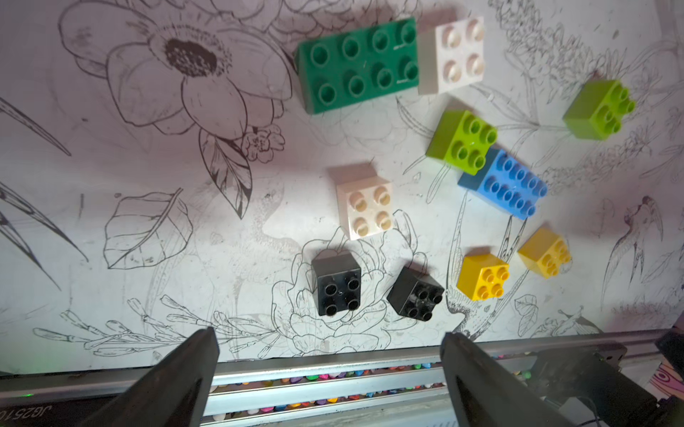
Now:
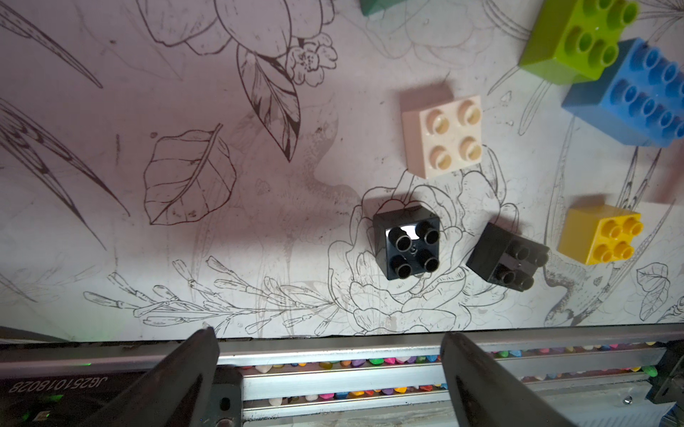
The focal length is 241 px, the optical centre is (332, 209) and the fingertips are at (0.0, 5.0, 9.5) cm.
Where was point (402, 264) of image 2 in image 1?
[330, 305]
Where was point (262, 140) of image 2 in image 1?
[218, 202]
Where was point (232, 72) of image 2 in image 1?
[194, 149]
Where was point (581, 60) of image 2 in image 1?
[463, 162]
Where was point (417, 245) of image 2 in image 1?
[342, 289]
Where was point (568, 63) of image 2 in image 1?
[454, 163]
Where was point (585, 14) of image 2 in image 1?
[464, 133]
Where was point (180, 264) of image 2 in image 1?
[134, 302]
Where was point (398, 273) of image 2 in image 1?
[326, 311]
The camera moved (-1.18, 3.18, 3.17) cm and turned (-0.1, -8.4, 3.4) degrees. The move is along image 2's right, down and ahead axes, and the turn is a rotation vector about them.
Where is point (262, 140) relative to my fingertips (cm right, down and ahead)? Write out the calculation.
Same point in image 1: (218, 202)
Lens distortion: small
With the camera's turn undone = (218, 202) rotated by (0.1, 8.4, -3.4) degrees = (258, 207)
Shift in y = 207 − 140 = 67 px
Pixels from centre = 207 − 209 = -2 px
Depth = (focal length × move down − pixels from centre × move ahead) / shift = (241 × 3.18 − (-2) × 3.17) / 67 = (766.38 − (-6.34)) / 67 = 772.72 / 67 = 11.5 cm
Right of the camera ≈ -3.3 cm
Down from the camera ≈ -3.1 cm
From the fingertips = (right, down, depth) − fingertips = (-3.3, -3.1, 11.5) − (0.0, 5.0, 9.5) = (-3.3, -8.1, 2.0) cm
If I closed now, would that point be between the fingertips? no
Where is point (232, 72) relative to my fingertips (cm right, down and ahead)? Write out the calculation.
Same point in image 1: (194, 149)
Lens distortion: small
With the camera's turn undone = (194, 149) rotated by (0.1, 8.4, -3.4) degrees = (235, 159)
Shift in y = 159 − 72 = 87 px
Pixels from centre = 159 − 209 = -50 px
Depth = (focal length × move down − pixels from centre × move ahead) / shift = (241 × 3.18 − (-50) × 3.17) / 87 = (766.38 − (-158.5)) / 87 = 924.88 / 87 = 10.6 cm
Right of the camera ≈ -4.4 cm
Down from the camera ≈ -5.7 cm
From the fingertips = (right, down, depth) − fingertips = (-4.4, -5.7, 10.6) − (0.0, 5.0, 9.5) = (-4.4, -10.7, 1.1) cm
If I closed now, would that point be between the fingertips? no
